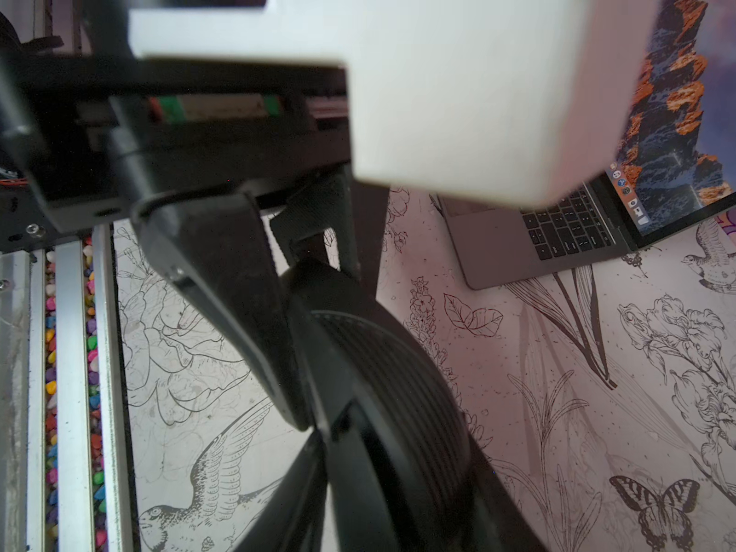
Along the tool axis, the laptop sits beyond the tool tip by 27 centimetres.
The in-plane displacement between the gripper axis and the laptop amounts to 33 centimetres right and 7 centimetres up.
